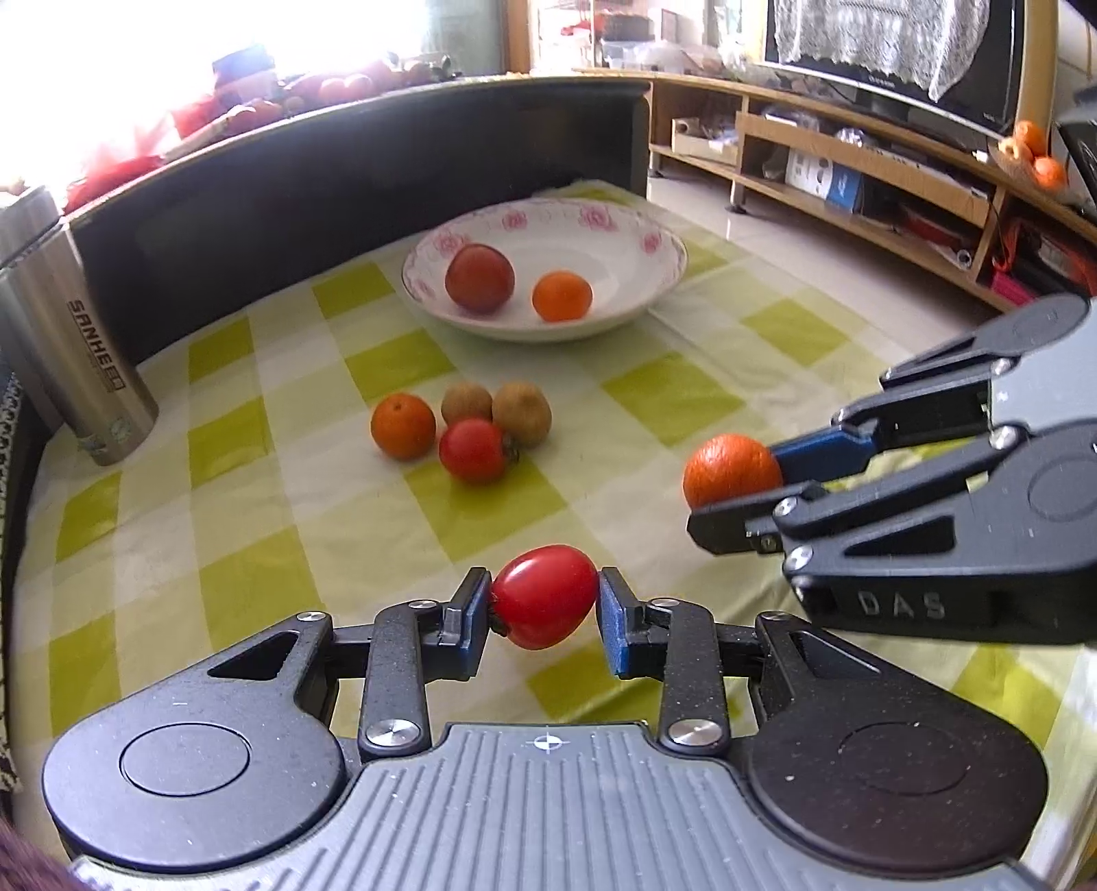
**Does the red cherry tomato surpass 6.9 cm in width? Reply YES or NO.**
NO.

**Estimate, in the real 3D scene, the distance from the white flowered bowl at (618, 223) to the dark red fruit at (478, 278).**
Approximately 13.3 cm.

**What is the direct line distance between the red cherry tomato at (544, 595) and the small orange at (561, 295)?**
Approximately 19.5 cm.

